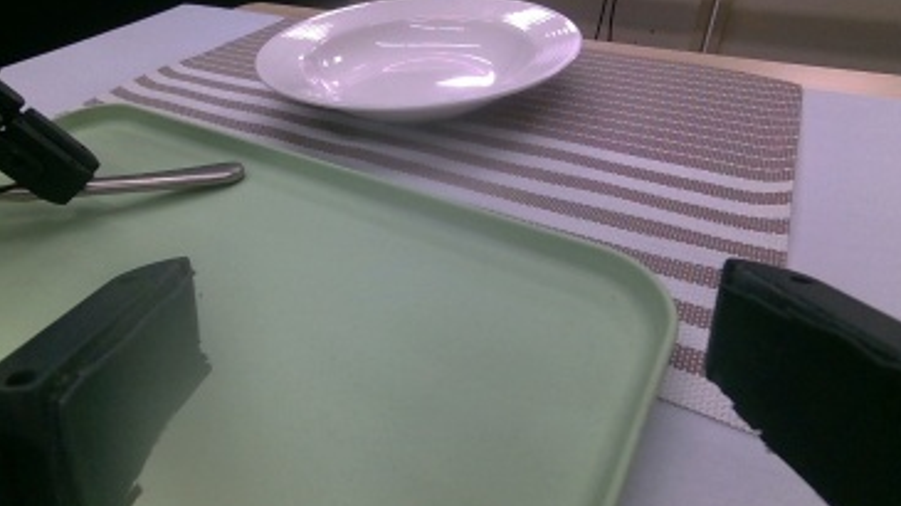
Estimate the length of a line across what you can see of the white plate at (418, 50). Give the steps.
Real span ≈ 19.9 cm
Edge pixels: (257, 56), (576, 56)
Apparent span = 576 - 257 = 319 px
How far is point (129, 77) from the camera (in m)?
0.43
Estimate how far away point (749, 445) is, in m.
0.16
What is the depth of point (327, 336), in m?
0.20
